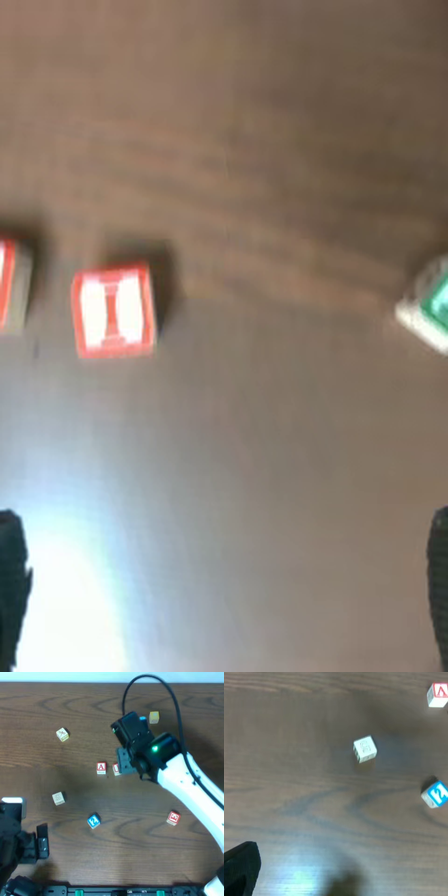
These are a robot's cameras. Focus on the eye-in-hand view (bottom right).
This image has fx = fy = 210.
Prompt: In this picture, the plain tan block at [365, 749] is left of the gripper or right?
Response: right

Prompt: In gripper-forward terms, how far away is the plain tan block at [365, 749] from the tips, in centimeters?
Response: 26 centimeters

